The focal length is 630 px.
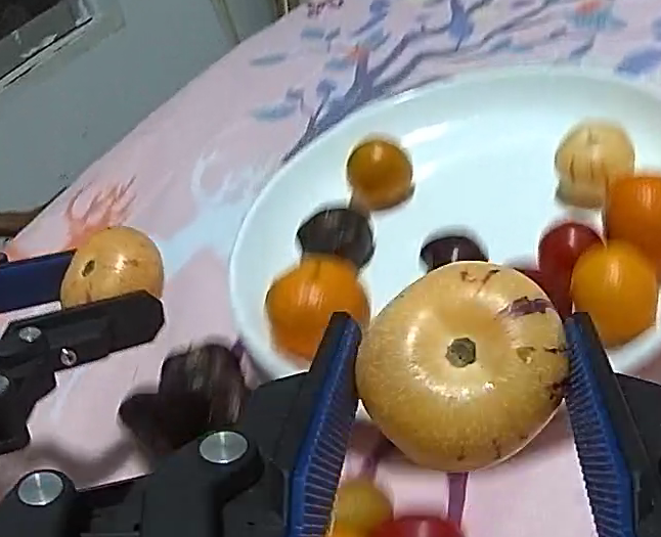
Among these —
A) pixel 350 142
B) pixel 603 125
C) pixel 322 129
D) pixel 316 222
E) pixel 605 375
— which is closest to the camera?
pixel 605 375

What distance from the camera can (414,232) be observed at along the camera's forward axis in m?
0.34

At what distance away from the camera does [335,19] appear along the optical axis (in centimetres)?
68.6

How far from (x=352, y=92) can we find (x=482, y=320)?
0.44 metres

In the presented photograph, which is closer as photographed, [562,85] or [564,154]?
[564,154]

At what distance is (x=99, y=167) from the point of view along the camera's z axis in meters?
0.56

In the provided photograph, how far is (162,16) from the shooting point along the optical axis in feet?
4.89

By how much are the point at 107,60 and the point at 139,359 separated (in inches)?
50.18

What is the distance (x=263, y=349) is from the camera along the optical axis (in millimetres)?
276

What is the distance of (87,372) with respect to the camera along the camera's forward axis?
352 mm

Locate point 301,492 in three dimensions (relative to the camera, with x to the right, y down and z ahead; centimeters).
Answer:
(-0.5, 2.9, 7.8)

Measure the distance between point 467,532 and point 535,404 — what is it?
0.431 feet

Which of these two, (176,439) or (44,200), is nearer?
(176,439)

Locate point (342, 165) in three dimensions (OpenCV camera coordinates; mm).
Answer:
(7, -64, 391)

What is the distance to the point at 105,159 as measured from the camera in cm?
56.8

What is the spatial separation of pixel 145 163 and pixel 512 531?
1.427 ft

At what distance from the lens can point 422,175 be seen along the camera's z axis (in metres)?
0.38

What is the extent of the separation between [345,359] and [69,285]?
5.52 inches

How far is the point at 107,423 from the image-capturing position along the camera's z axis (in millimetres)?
320

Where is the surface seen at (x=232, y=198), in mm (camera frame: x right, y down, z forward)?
(-70, -48, 444)

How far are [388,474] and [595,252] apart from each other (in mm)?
122

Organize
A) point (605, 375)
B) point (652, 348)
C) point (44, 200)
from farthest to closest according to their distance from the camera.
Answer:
point (44, 200), point (652, 348), point (605, 375)

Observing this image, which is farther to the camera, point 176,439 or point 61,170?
point 61,170
